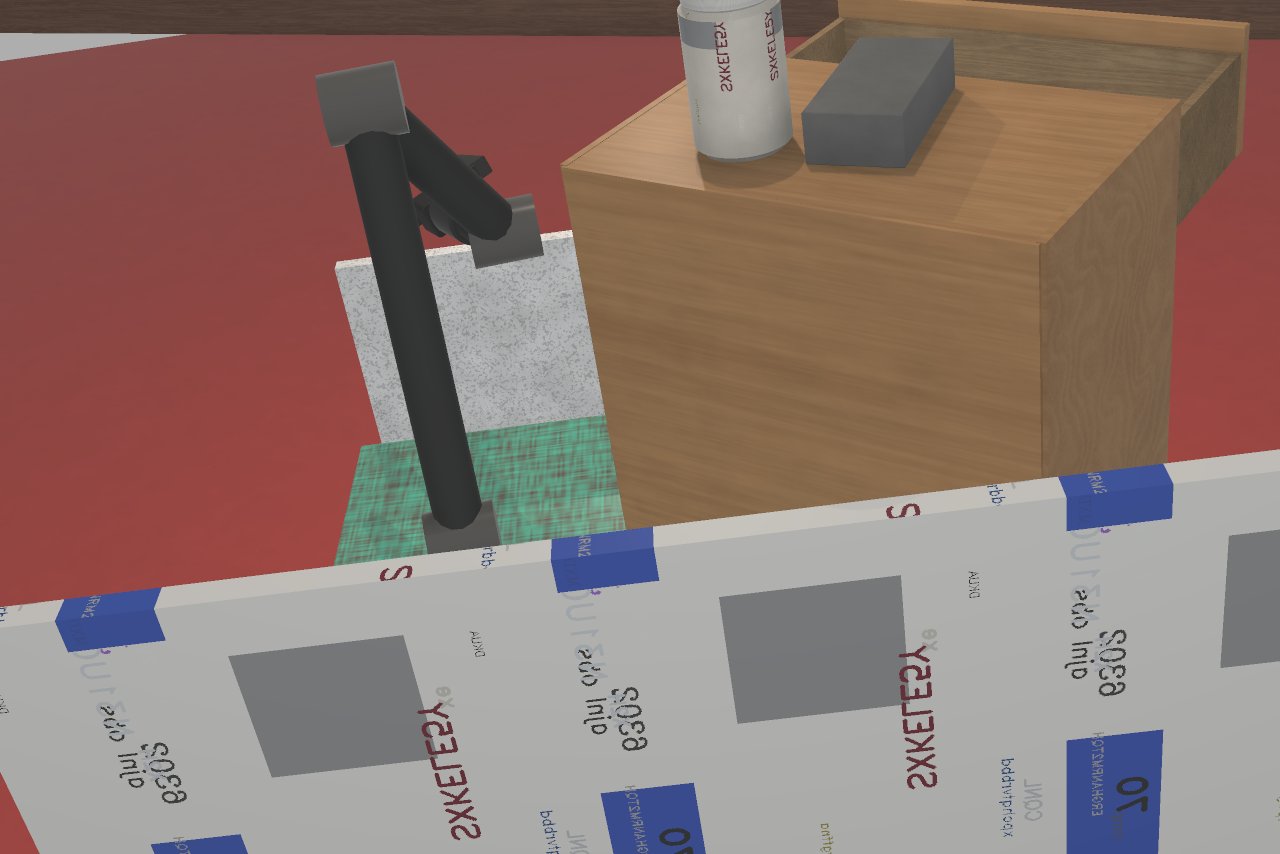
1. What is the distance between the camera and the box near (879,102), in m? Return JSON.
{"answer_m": 1.23}
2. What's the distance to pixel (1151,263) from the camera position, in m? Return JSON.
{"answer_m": 1.29}
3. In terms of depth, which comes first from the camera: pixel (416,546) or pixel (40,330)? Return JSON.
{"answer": "pixel (416,546)"}
